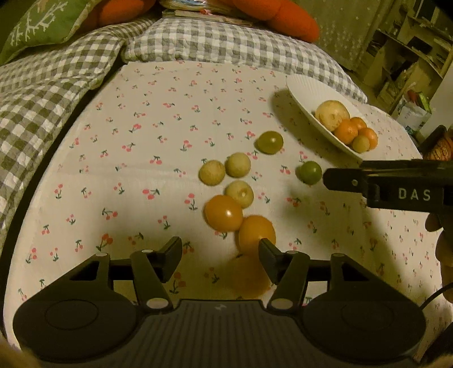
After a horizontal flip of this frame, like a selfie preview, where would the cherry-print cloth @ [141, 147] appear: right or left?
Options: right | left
right
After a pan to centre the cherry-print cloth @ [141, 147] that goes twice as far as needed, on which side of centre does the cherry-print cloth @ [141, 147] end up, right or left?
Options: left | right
right
